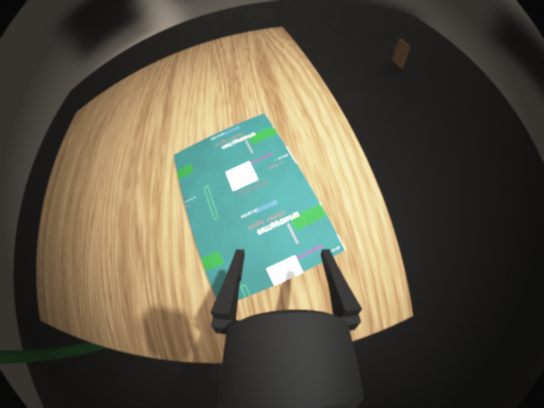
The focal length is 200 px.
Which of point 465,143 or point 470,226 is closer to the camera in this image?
point 470,226

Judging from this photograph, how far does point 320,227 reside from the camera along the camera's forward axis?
0.776ft

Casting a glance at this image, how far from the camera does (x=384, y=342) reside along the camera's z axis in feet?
2.319

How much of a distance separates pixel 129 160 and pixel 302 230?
35.6 centimetres

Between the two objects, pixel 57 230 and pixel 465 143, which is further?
pixel 465 143

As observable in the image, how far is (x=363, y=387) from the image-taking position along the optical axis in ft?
2.053

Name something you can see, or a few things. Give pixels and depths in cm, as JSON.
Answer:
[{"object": "book", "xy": [252, 206], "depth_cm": 25.3}]

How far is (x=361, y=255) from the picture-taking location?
228 millimetres

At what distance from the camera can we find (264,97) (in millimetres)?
336

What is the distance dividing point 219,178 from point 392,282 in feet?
0.907

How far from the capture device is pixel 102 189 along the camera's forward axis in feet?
1.005

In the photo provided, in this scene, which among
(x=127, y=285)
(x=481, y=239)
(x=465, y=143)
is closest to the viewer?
(x=127, y=285)

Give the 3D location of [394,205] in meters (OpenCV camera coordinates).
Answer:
(0.673, 0.007, 0.942)

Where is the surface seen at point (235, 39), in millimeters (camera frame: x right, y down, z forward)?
(-111, -506, 454)

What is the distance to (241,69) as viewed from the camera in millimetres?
381

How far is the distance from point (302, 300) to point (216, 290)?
0.105m

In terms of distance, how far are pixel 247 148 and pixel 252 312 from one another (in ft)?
0.744

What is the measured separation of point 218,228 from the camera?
0.248m
